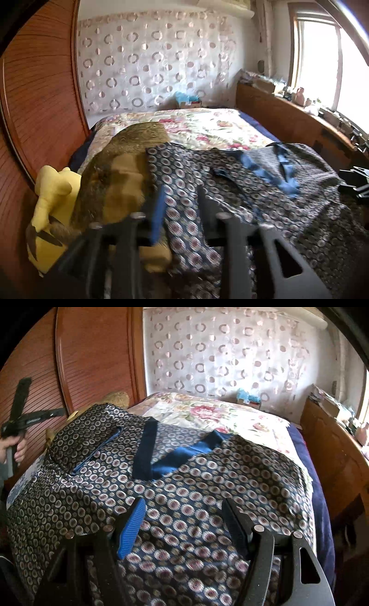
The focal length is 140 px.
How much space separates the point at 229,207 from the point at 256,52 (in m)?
2.610

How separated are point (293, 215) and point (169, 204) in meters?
0.228

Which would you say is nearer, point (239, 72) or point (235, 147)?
point (235, 147)

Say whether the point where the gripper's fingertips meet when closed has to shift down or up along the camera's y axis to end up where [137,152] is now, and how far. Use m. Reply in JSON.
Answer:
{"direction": "up", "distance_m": 0.038}

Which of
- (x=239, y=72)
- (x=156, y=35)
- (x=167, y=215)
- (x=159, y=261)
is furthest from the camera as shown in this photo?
(x=239, y=72)

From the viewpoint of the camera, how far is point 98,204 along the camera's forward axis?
16.9 cm

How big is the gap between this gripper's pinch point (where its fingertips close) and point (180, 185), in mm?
78

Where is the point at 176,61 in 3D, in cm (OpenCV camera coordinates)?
(-5.2, -126.4, 162.4)

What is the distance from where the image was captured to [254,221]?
0.181m

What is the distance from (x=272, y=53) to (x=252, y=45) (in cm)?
39.3

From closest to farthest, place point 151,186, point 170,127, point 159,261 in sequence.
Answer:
point 159,261
point 151,186
point 170,127

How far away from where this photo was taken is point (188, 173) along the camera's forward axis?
0.247 meters

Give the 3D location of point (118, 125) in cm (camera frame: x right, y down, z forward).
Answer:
(-48.8, -22.9, 102.7)

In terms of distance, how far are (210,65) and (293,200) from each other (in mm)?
2058

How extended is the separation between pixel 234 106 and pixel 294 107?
114.7 centimetres

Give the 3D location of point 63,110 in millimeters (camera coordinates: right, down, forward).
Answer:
(-718, -270, 618)

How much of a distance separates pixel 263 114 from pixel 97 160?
1956mm

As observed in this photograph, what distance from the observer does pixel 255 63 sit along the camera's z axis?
1804mm

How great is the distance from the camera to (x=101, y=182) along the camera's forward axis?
20.1 cm

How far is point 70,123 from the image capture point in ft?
2.350

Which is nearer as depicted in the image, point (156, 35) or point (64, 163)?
point (64, 163)

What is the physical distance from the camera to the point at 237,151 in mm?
331

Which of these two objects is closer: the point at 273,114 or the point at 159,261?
the point at 159,261

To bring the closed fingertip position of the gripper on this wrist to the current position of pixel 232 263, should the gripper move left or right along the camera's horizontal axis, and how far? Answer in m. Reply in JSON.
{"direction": "right", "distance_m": 0.022}

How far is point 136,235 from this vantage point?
6.4 centimetres

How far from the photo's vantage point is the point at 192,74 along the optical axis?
177.9 cm

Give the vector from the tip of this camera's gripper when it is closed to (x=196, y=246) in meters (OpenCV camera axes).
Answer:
(0.017, 0.066, 0.003)
